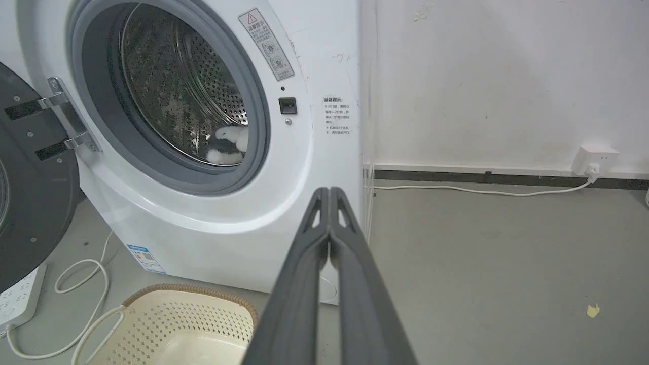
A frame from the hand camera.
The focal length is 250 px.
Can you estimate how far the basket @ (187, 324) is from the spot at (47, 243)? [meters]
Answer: 0.313 m
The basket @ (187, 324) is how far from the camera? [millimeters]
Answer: 543 mm
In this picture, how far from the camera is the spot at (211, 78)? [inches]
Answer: 21.7 in
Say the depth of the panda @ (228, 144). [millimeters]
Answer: 570 mm
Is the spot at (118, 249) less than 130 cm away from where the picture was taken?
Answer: yes
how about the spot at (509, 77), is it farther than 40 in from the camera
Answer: no
